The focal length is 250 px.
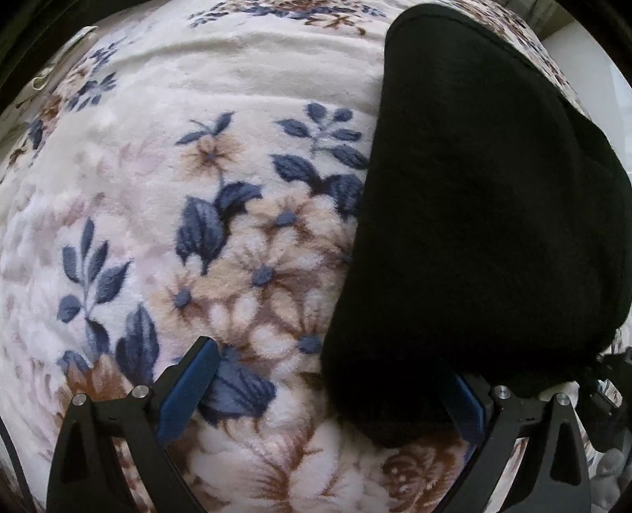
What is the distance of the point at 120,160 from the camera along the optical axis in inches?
4.88

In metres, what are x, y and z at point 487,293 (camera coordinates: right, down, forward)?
(0.076, 0.016, 0.093)

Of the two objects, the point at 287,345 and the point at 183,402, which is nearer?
the point at 183,402

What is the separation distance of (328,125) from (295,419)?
0.174 meters

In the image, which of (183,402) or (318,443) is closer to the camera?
(183,402)

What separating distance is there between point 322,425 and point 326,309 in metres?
0.064

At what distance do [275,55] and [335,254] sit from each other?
173 mm

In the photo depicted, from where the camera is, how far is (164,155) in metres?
0.129

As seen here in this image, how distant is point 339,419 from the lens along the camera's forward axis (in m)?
0.114

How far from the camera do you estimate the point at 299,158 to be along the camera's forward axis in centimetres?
14.0

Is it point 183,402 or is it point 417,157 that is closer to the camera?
point 183,402

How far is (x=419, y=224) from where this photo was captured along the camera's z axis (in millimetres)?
107

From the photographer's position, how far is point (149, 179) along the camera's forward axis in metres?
0.124

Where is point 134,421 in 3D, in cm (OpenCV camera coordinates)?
(-5.5, 4.9, 4.8)

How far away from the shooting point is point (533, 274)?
0.089m

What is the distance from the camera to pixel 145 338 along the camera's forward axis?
107mm

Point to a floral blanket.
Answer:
(193, 191)

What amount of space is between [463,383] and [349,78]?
0.685 ft

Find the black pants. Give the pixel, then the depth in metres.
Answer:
(480, 216), 0.100 metres
